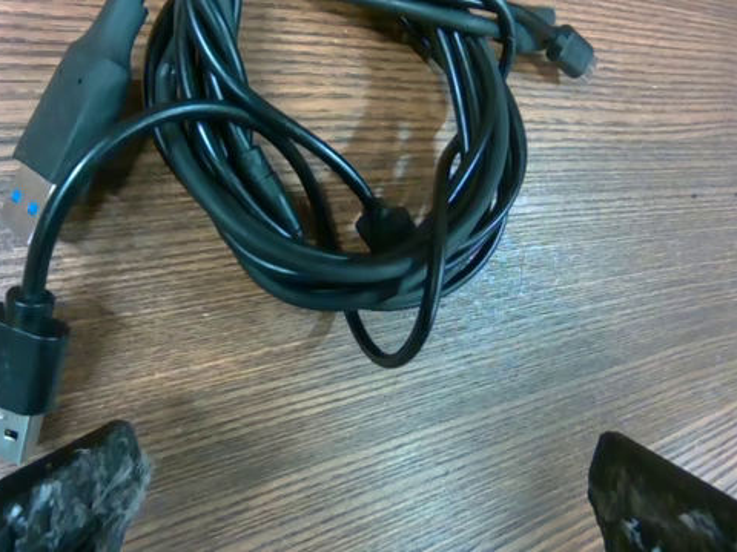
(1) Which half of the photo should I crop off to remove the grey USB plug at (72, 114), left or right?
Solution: Left.
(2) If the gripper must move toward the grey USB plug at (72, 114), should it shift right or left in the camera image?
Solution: Left.
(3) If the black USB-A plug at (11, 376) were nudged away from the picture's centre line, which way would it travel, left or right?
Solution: Left.
